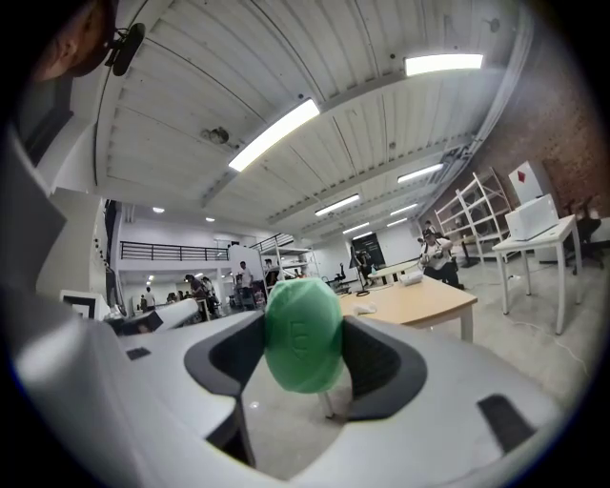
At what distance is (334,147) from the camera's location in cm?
216.5

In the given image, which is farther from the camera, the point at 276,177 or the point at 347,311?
the point at 276,177

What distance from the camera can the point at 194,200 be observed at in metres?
2.467

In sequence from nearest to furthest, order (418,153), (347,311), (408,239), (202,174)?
(347,311), (202,174), (418,153), (408,239)

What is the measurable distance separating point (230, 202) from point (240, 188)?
22.36 inches

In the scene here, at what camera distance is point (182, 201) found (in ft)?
7.685

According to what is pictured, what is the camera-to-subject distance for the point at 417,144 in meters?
2.206

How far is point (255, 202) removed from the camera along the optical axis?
3.296 m

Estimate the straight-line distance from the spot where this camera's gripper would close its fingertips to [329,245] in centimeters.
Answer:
645.2

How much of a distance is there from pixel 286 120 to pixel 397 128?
80.22 inches

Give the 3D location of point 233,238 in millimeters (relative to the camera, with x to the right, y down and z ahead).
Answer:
(-4488, -256, 8720)

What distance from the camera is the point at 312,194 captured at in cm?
357.3

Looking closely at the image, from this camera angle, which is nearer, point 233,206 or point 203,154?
point 203,154

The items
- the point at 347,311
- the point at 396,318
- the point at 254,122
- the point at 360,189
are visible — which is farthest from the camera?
the point at 360,189

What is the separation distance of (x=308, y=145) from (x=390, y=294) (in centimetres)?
231.0

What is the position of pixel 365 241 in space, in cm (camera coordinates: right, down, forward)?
(287.0, -5.2, 640.5)

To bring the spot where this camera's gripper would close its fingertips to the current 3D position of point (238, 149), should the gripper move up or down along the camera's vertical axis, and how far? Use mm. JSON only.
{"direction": "up", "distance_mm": 1399}

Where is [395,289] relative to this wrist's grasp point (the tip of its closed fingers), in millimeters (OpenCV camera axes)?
(863, 384, 1081)

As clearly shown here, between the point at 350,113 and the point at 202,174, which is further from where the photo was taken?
the point at 202,174

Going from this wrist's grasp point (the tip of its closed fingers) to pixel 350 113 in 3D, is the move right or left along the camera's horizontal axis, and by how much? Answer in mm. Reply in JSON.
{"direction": "right", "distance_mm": 652}

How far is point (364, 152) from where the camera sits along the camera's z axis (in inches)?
94.74

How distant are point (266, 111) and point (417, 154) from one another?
10.545ft

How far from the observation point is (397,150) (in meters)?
2.386

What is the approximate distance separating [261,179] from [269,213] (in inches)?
59.03

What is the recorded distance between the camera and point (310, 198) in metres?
3.662

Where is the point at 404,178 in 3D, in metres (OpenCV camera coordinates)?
(2.390, -1.522, 2.850)

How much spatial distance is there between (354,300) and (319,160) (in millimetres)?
2366
